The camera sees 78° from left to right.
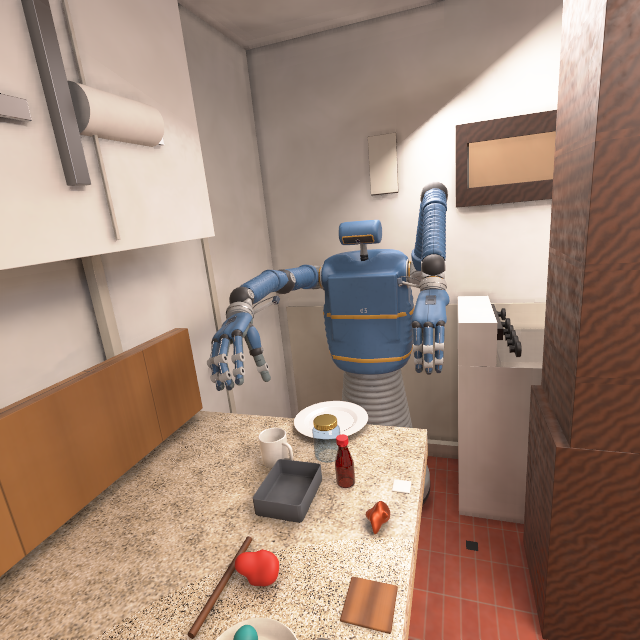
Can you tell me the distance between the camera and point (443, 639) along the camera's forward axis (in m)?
1.57

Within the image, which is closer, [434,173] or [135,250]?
[135,250]

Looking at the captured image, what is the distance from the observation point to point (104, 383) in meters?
1.19

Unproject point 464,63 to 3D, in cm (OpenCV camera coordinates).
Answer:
(75.7, -134.5, 208.0)

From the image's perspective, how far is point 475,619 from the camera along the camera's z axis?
1632 mm

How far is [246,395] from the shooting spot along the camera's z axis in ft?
7.86

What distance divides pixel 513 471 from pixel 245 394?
151.2cm

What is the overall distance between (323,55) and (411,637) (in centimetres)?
289.3

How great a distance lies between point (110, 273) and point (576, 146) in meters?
1.58

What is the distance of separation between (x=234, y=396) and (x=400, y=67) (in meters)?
2.05

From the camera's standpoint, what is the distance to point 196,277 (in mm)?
1857

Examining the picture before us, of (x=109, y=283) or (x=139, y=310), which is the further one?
(x=139, y=310)

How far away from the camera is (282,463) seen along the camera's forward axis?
47.83 inches

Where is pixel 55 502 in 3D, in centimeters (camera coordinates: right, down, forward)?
(-69.4, 47.9, 104.2)

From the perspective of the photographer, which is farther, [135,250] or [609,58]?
[135,250]

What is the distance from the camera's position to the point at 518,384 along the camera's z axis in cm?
188.5

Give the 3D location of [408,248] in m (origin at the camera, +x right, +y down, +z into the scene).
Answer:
(0.542, -0.438, 2.431)

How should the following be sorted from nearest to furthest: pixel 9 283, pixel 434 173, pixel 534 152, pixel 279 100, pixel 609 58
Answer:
pixel 609 58
pixel 9 283
pixel 534 152
pixel 434 173
pixel 279 100

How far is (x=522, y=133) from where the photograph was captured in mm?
2054

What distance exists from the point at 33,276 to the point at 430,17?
2.22 m

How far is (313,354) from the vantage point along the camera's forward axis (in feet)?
9.26

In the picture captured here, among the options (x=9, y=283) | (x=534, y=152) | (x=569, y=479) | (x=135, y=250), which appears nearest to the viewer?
(x=9, y=283)

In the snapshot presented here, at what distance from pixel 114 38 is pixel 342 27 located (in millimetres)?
1631
